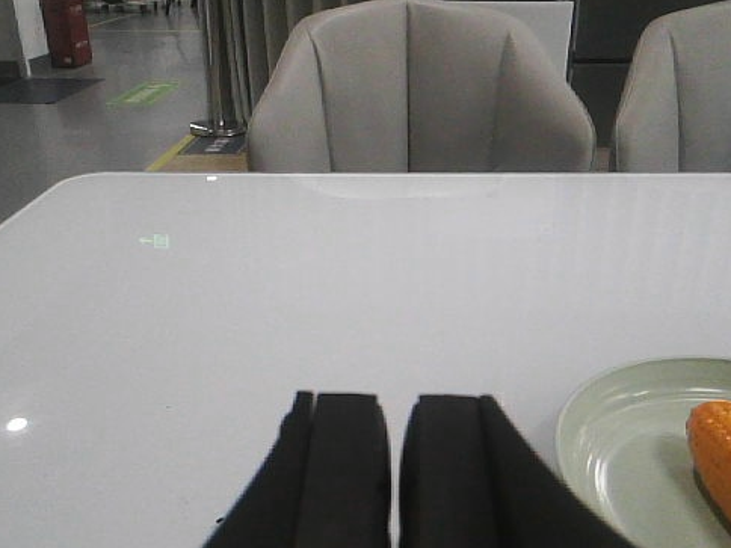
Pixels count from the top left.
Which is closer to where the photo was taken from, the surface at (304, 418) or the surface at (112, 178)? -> The surface at (304, 418) sits closer.
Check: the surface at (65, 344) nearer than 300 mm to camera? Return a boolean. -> False
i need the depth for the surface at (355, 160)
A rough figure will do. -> Maybe 1107 mm.
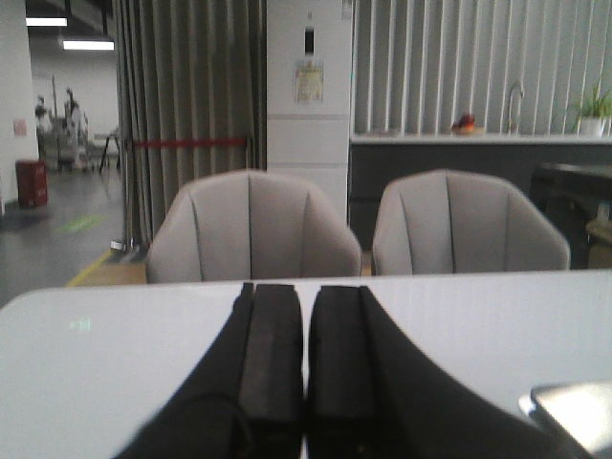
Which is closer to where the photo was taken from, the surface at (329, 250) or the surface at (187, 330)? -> The surface at (187, 330) sits closer.
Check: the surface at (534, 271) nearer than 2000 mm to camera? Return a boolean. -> True
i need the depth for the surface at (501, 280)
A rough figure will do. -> Maybe 894 mm.
